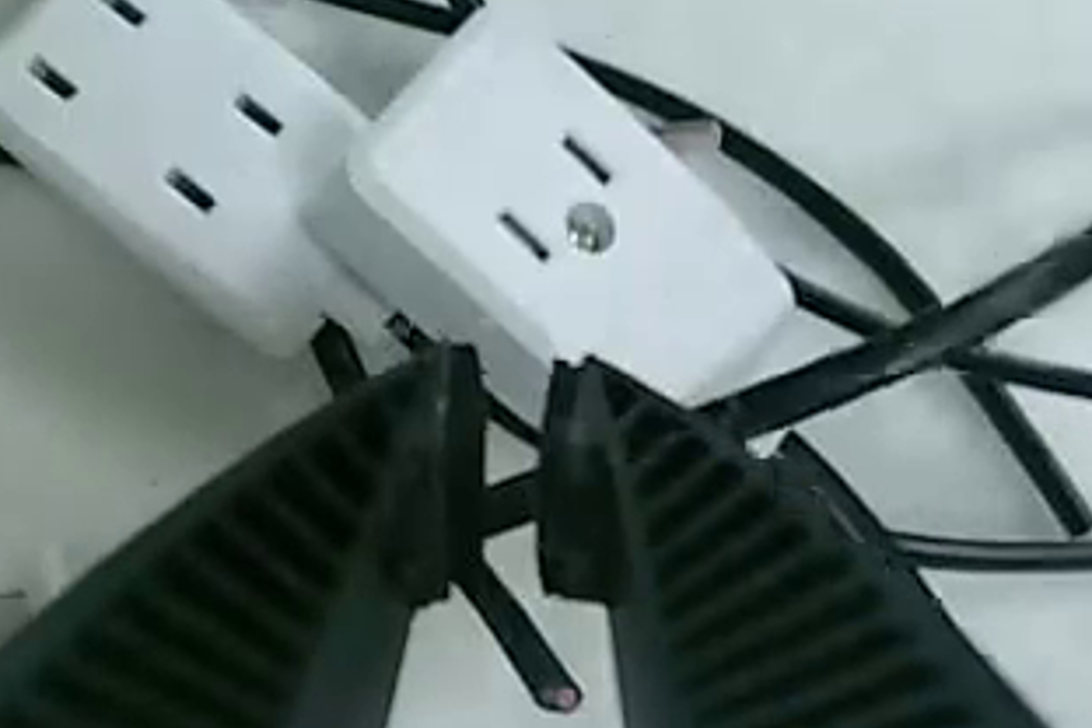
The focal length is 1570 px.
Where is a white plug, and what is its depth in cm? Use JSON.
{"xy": [505, 204], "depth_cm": 17.4}
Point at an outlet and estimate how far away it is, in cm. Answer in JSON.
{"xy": [134, 85], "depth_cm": 18.8}
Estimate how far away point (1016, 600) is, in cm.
19.0
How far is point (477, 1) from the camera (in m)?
0.207
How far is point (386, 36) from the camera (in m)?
0.214
